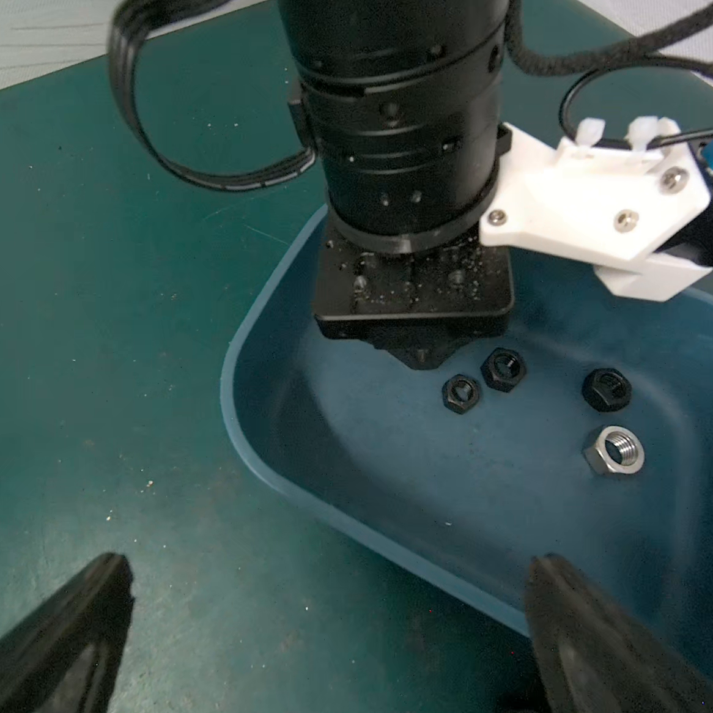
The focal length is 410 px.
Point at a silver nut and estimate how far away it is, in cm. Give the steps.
Location: (612, 454)
Edge pixels: (596, 473), (634, 435)
Apparent size = √((634 - 596)² + (473 - 435)²) = 54 px
Physical size ≈ 2.9 cm
Depth = focal length · physical size / apparent size = 410 · 2.9 / 54 = 22.0 cm
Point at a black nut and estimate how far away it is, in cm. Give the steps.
Location: (604, 386)
Edge pixels: (591, 406), (622, 375)
Apparent size = √((622 - 591)² + (406 - 375)²) = 44 px
Physical size ≈ 2.5 cm
Depth = focal length · physical size / apparent size = 410 · 2.5 / 44 = 23.3 cm
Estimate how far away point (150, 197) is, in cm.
32.1
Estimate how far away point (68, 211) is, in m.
0.31
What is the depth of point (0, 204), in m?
0.32
